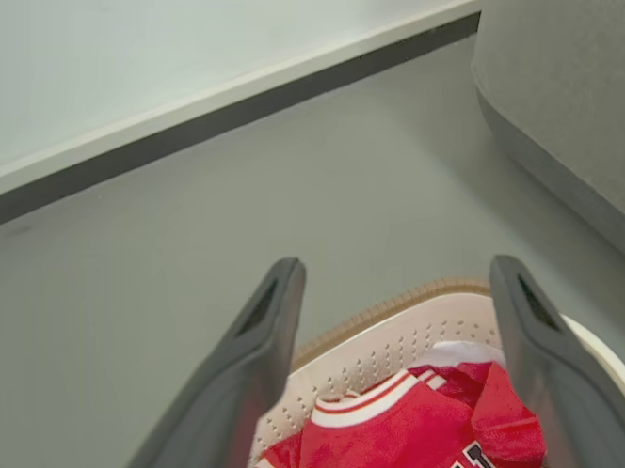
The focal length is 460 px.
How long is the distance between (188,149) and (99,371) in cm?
30.8

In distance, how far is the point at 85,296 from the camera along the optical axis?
0.53 meters

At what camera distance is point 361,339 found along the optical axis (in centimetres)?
33.1

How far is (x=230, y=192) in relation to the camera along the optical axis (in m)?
0.60

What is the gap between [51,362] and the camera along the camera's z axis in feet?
1.60

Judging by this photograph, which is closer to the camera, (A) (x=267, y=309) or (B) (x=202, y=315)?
(A) (x=267, y=309)

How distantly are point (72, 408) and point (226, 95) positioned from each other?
39.7cm

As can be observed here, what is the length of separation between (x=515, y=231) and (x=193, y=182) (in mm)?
409

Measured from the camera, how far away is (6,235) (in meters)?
0.59

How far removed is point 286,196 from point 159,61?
0.21 m

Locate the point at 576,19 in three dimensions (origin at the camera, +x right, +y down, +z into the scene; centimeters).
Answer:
(22.3, -18.5, 35.7)

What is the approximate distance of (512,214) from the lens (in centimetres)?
53.8

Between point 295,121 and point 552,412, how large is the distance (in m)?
0.64

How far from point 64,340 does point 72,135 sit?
0.24m

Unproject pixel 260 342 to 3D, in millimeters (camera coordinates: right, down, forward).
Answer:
(-9, 19, 82)

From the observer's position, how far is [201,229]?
568 mm

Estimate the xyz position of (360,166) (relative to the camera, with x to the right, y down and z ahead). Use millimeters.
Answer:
(65, -90, 608)

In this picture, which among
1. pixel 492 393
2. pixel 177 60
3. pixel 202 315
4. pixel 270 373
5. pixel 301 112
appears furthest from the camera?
pixel 301 112

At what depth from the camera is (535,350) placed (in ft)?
0.24

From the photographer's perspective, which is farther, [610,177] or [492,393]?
[610,177]

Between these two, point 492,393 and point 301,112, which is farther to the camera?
point 301,112

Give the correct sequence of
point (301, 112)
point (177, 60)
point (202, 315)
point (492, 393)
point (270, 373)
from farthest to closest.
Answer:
point (301, 112) > point (177, 60) > point (202, 315) > point (492, 393) > point (270, 373)

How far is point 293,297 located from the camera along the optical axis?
0.10m
